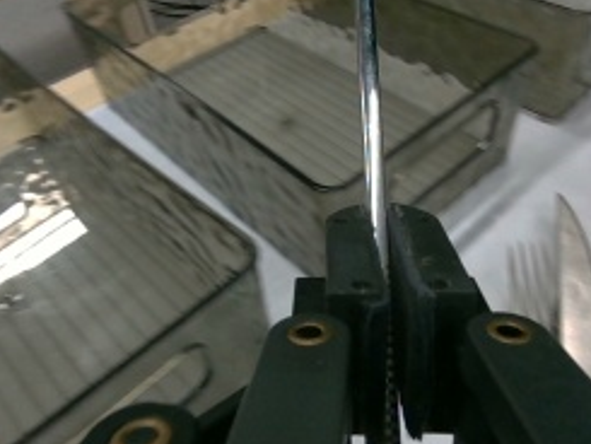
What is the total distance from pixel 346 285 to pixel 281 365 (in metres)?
0.020

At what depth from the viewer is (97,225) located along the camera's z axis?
0.311 m

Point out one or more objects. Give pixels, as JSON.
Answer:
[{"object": "chopstick", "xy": [367, 68]}]

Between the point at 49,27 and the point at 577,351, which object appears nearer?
the point at 577,351

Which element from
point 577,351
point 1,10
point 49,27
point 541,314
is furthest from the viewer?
point 49,27

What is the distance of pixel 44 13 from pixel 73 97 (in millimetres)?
1375

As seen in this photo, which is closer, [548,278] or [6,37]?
[548,278]

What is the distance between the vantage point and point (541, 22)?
292 millimetres

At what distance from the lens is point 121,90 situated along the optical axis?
1.142 feet

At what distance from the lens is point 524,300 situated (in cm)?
24.6

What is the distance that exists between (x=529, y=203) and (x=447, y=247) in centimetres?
22.4

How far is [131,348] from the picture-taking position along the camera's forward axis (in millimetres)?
253

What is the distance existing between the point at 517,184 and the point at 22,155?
32.0 cm

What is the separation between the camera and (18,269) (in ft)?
0.973

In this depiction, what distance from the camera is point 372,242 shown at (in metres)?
0.093

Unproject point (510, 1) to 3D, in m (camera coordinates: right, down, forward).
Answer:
(0.128, -0.131, 0.299)

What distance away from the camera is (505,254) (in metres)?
0.266

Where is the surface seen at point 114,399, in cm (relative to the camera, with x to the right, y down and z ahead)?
(-5.6, 5.5, 16.7)
